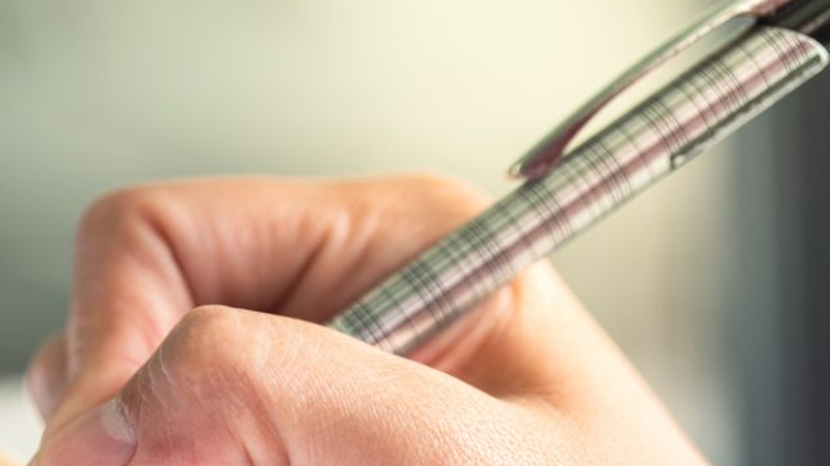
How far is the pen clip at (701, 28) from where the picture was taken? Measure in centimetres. 22 cm
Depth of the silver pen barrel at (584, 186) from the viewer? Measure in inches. 9 in
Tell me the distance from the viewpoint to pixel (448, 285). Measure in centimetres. 23 cm
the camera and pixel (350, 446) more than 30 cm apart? no
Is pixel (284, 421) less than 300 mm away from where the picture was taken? yes
